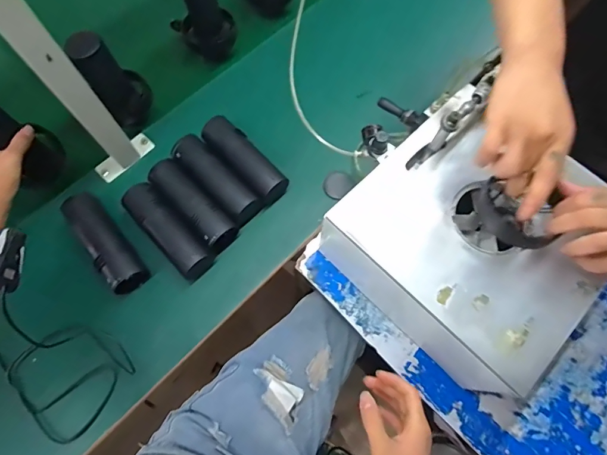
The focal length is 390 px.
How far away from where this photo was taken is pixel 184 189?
1.968 ft

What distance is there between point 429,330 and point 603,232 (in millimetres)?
273

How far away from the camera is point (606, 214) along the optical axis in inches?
15.94

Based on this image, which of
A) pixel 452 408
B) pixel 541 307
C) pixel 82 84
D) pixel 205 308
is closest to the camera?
pixel 541 307

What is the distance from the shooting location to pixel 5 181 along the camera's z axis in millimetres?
493

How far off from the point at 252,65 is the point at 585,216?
2.026 feet

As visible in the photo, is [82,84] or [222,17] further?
[222,17]

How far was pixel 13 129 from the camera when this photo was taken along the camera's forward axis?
0.532m

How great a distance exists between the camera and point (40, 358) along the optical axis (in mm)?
561

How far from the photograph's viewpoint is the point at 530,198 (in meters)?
0.403

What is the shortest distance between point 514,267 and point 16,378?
2.277ft

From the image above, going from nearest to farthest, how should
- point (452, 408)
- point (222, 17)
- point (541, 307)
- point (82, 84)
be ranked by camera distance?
point (541, 307), point (82, 84), point (452, 408), point (222, 17)

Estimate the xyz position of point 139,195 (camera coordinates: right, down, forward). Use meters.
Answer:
(-0.250, -0.048, 0.587)

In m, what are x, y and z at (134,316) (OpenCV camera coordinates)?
(-0.258, 0.136, 0.590)

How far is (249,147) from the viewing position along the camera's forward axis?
2.067ft

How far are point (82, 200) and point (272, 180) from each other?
0.289 m

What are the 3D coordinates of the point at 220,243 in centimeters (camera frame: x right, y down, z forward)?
(-12.9, 2.5, 59.9)

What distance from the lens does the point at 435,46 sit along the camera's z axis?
824mm

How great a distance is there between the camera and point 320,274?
2.048 feet

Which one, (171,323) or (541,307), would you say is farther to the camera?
(171,323)

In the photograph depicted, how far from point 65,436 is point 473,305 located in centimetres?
55.9

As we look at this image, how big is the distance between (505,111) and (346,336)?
39.0 cm

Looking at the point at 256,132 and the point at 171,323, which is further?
the point at 256,132
